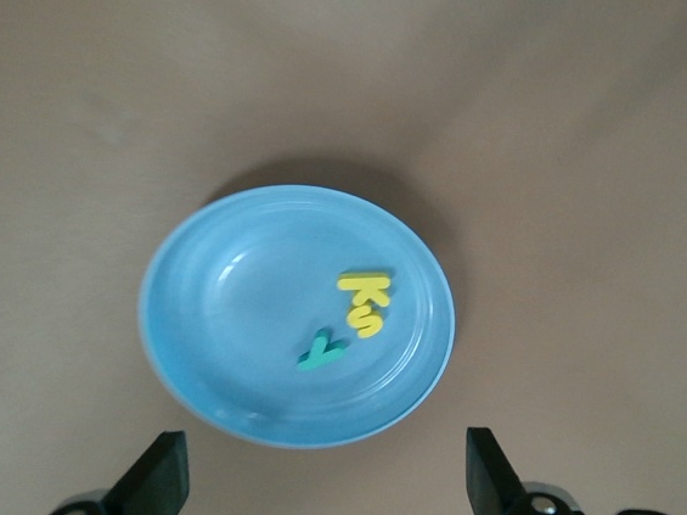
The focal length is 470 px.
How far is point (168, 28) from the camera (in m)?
0.244
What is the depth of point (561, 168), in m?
0.282
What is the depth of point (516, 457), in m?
0.387
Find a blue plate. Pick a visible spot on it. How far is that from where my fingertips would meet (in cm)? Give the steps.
Where the fingertips would meet: at (329, 438), depth ≈ 16.4 cm
Blue plate: at (240, 291), depth ≈ 30.8 cm
Ahead = object depth - fingertip depth = 30.8 - 16.4 = 14.4 cm
Right of the fingertips ≈ -6.7 cm
Down from the fingertips ≈ -4.1 cm
Distance = √(ahead² + right² + down²) = √(14.4² + (-6.7)² + (-4.1)²) = 16.4 cm
